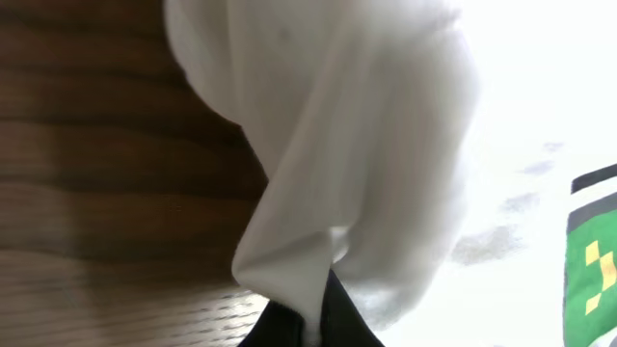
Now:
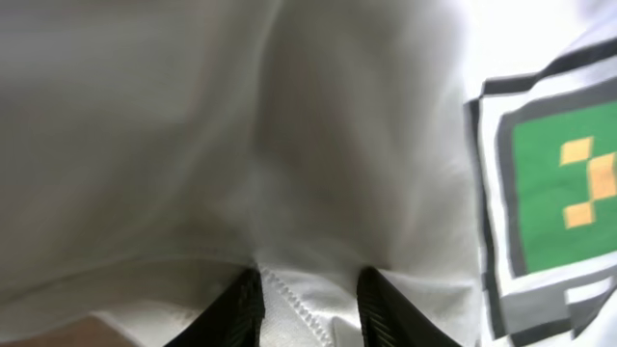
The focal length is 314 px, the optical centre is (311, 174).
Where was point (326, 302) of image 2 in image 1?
out of view
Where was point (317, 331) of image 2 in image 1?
out of view
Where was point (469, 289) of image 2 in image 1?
out of view
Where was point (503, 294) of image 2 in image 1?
out of view
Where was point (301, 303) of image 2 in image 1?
out of view
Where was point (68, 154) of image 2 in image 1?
out of view
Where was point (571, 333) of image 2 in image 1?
out of view
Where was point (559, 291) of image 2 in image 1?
out of view
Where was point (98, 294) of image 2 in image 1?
out of view
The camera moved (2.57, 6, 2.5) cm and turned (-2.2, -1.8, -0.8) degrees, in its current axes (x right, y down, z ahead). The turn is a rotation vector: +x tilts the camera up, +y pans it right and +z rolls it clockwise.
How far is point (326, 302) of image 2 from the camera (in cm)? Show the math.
In image 1: out of view, so can't triangulate
Depth ≈ 10.4 cm
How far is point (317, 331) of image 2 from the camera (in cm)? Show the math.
In image 1: out of view, so can't triangulate
Depth ≈ 10.6 cm
